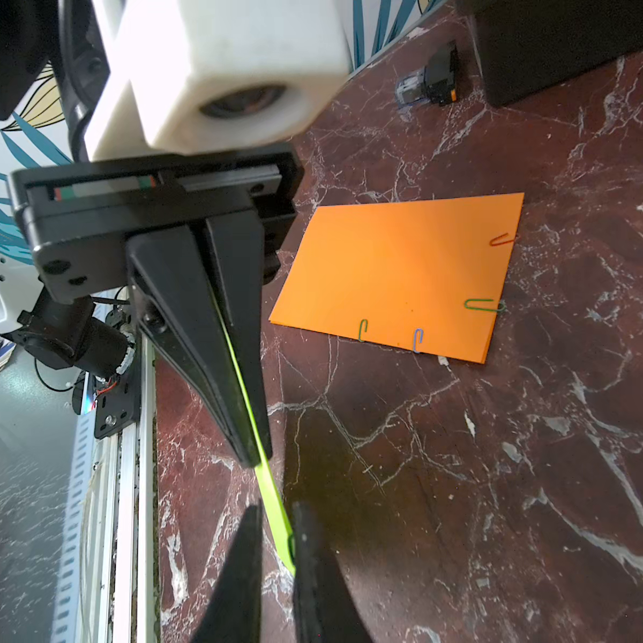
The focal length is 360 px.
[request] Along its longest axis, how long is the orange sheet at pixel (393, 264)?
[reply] Approx. 0.209 m.
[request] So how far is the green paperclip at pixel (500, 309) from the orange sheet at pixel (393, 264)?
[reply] Approx. 0.101 m.
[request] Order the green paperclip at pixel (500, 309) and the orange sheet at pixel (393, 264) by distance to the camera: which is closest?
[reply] The green paperclip.
